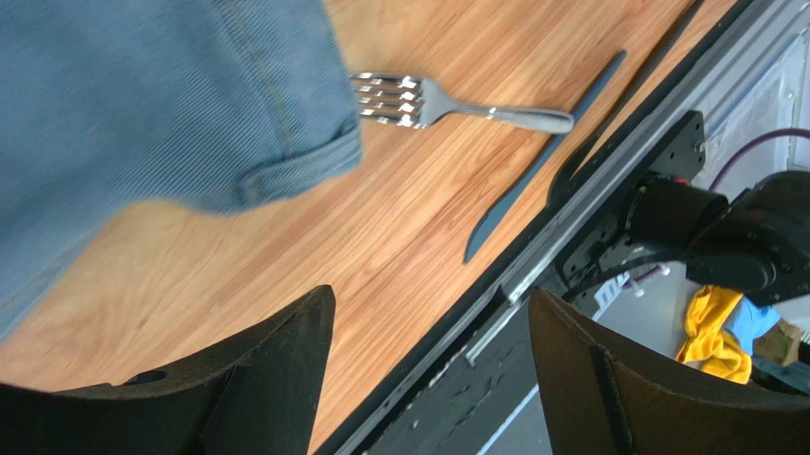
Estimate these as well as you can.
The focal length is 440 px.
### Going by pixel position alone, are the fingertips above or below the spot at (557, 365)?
In the image, the fingertips are above the spot at (557, 365).

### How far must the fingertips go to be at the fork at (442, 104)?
About 12.4 centimeters from the fork at (442, 104).

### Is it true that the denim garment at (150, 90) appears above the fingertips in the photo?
Yes.

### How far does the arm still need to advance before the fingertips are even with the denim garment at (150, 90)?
4.5 centimeters forward.

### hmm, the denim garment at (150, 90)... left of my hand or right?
That's left.

